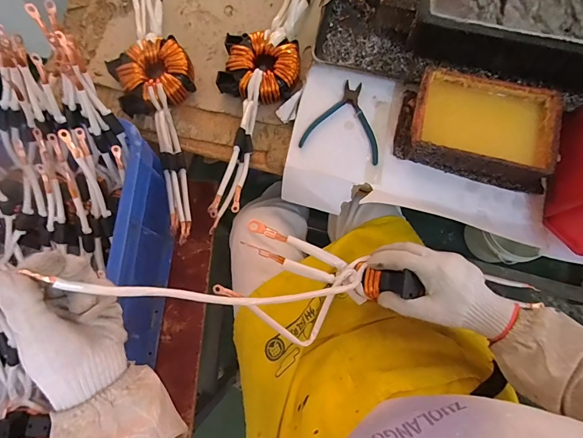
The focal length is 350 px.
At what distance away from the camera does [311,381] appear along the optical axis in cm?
46.4

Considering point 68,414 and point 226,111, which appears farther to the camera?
point 226,111

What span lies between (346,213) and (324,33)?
0.320m

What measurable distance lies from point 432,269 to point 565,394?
0.177 meters

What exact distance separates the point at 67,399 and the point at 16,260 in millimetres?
389

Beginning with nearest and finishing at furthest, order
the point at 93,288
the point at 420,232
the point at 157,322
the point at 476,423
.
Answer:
the point at 476,423
the point at 93,288
the point at 157,322
the point at 420,232

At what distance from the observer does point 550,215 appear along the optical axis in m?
0.522

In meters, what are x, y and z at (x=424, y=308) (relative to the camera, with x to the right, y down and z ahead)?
(0.153, 0.103, 0.408)

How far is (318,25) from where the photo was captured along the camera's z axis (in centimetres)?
61.6

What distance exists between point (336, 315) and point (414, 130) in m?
0.294

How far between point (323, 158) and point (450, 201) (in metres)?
0.207

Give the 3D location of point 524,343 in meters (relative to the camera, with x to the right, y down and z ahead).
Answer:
(0.246, 0.132, 0.374)

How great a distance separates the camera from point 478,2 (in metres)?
0.537

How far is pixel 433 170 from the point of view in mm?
559

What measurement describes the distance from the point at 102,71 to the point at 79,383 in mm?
559

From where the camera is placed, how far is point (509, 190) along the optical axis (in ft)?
1.790

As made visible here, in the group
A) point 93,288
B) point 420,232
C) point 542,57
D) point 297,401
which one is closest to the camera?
point 93,288

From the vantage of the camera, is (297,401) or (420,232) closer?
(297,401)

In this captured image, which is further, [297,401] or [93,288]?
[297,401]

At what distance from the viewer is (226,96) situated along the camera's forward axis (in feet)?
2.080

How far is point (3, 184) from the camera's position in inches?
20.98

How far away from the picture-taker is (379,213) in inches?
23.39

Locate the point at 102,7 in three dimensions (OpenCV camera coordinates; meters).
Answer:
(-0.358, -0.400, 0.672)
